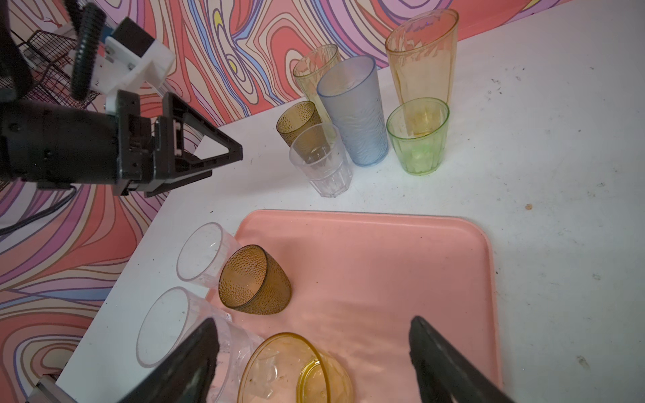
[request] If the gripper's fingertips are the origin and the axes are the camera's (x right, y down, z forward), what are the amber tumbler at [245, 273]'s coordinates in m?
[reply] (-0.085, 0.041, 0.209)
